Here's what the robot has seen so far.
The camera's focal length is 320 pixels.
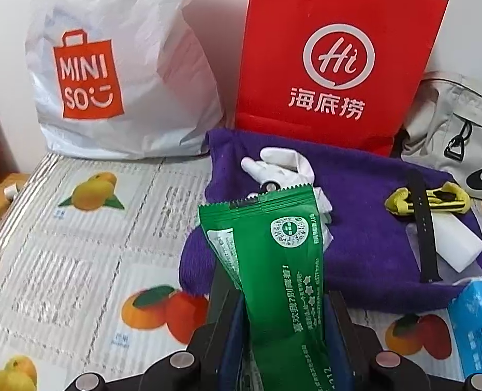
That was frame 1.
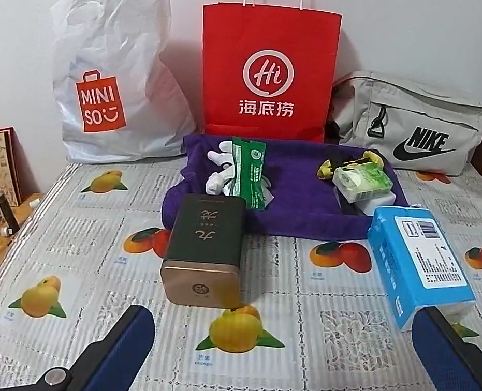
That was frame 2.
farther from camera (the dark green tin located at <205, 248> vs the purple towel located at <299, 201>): The purple towel
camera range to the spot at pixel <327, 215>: 0.40 m
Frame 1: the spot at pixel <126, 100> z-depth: 0.31 m
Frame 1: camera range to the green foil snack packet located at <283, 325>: 0.10 m
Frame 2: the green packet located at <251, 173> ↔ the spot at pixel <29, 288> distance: 0.35 m
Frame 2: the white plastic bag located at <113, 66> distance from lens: 0.43 m
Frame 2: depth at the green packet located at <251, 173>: 0.47 m
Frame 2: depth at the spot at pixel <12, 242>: 0.39 m
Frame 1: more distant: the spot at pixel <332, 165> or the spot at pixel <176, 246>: The spot at pixel <332, 165>
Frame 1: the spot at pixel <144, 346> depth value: 0.24 m
